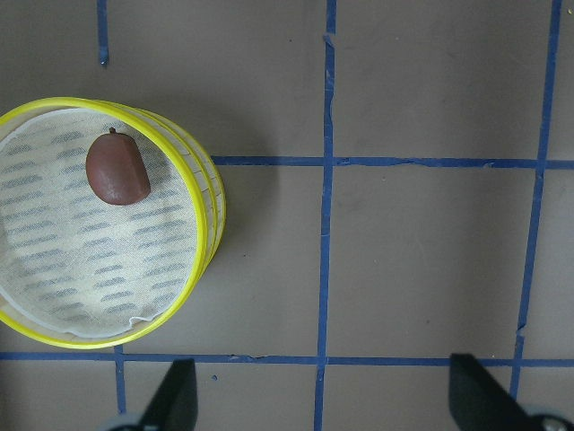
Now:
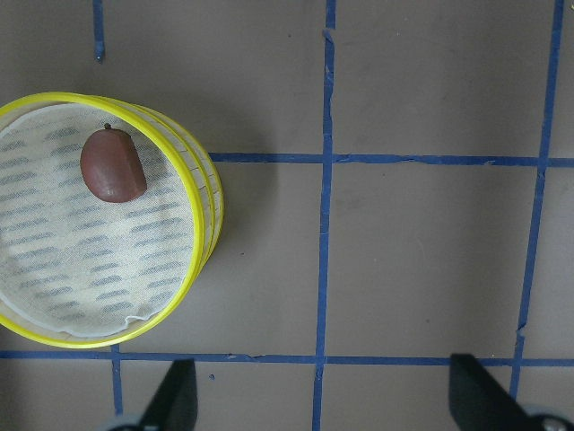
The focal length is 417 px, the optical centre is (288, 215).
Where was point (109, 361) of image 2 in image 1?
[113, 362]
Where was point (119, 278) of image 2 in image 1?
[123, 280]
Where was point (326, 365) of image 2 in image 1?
[327, 366]
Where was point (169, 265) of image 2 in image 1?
[172, 266]
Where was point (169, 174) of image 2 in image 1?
[173, 177]
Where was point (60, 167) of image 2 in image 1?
[66, 170]
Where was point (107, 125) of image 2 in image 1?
[111, 129]
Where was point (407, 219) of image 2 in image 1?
[407, 221]
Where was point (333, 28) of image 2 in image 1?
[333, 33]
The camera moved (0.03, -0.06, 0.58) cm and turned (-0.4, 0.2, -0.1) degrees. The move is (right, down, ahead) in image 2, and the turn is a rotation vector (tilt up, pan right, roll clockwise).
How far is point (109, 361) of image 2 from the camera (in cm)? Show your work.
In image 1: (113, 362)
Lens distortion: small
Without the rotation = (113, 362) rotated by (0.4, -0.2, 0.1) degrees = (111, 359)
Shift in x = 111 - 109 = 2 px, too small to triangulate
Estimated depth ≈ 50.2 cm
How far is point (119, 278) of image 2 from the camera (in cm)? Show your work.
In image 1: (123, 280)
Lens distortion: small
Without the rotation = (123, 280) rotated by (0.4, -0.2, 0.1) degrees = (121, 277)
Shift in x = 121 - 119 = 2 px, too small to triangulate
Estimated depth ≈ 39.2 cm
